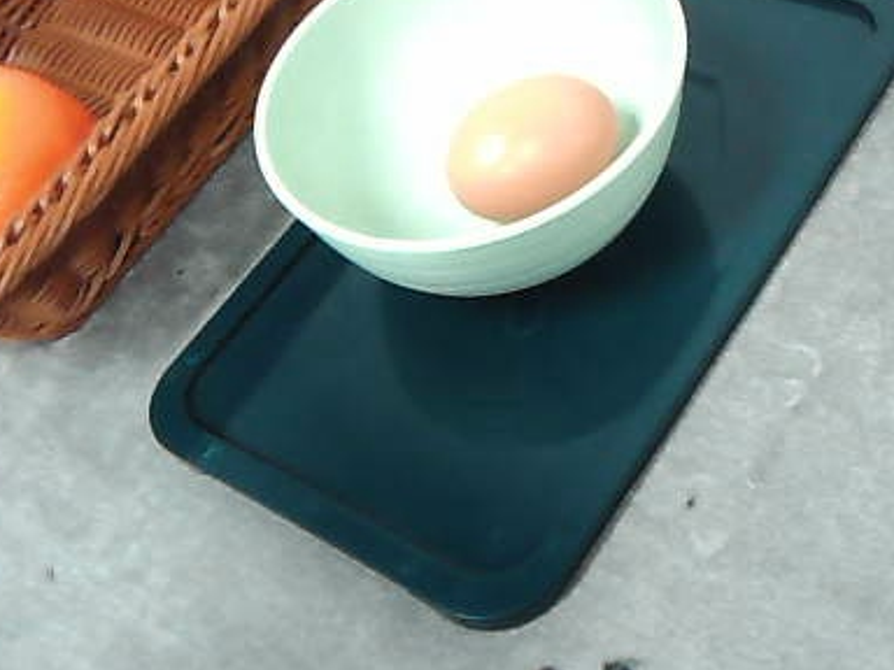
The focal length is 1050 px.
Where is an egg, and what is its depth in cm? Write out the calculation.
Pixel: (538, 138)
Opposite edges: (450, 184), (610, 104)
Apparent size = sqrt((610 - 450)^2 + (184 - 104)^2) = 179 px
Physical size: about 5.6 cm
Distance from the camera = focal length * physical size / apparent size = 1050 * 5.6 / 179 = 32.8 cm
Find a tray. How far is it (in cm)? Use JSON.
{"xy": [459, 440], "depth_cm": 32.5}
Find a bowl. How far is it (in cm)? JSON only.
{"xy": [485, 8], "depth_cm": 34.9}
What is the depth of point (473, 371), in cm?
33.7
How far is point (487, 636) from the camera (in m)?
0.30
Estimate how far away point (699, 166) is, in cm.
35.9
